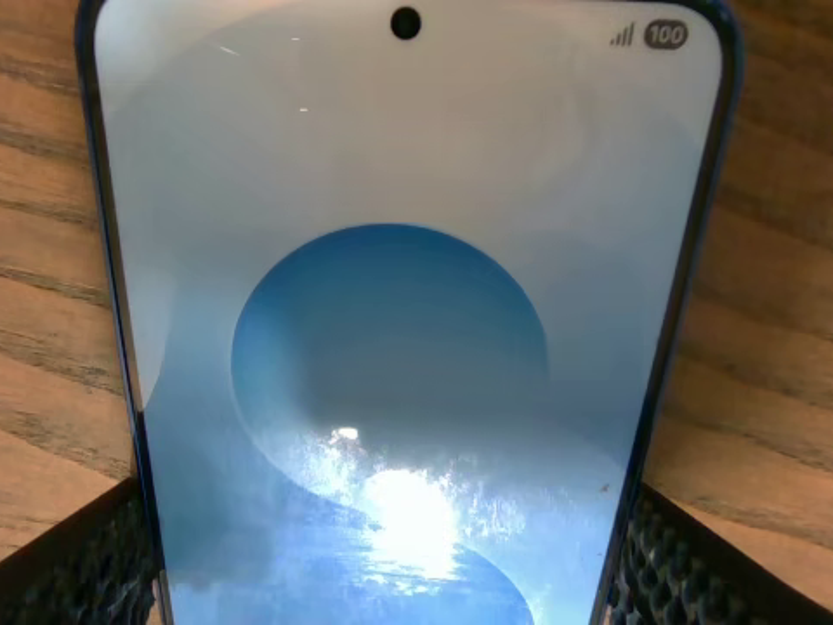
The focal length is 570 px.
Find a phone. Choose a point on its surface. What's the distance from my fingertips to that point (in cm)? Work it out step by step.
Where the fingertips would meet: at (385, 513), depth ≈ 9.5 cm
Phone: at (405, 176), depth ≈ 6.9 cm
Ahead = object depth − fingertip depth = 6.9 − 9.5 = -2.6 cm
Right of the fingertips ≈ 0.3 cm
Down from the fingertips ≈ -5.1 cm
Straight-line distance = √(ahead² + right² + down²) = √((-2.6)² + 0.3² + (-5.1)²) = 5.7 cm
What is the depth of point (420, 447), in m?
0.083
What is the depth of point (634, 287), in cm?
7.4
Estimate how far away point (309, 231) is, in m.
0.072
